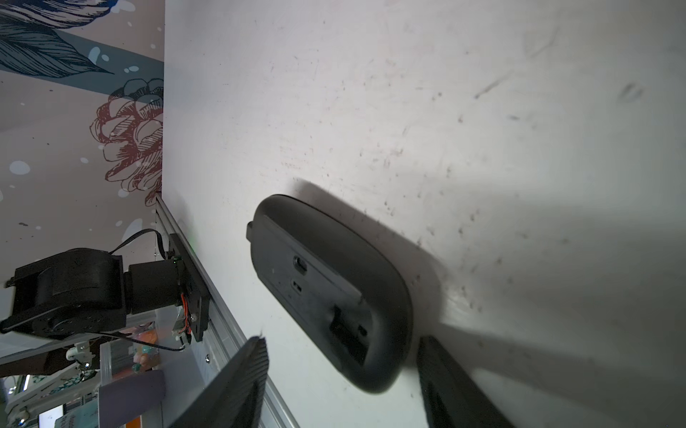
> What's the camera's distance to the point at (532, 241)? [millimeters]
about 71 millimeters
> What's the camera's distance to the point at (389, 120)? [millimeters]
about 104 millimeters
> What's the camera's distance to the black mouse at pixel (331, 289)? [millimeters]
about 99 millimeters
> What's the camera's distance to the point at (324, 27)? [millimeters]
about 132 millimeters
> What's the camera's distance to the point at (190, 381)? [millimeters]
about 365 millimeters
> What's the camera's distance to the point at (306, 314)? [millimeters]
about 112 millimeters
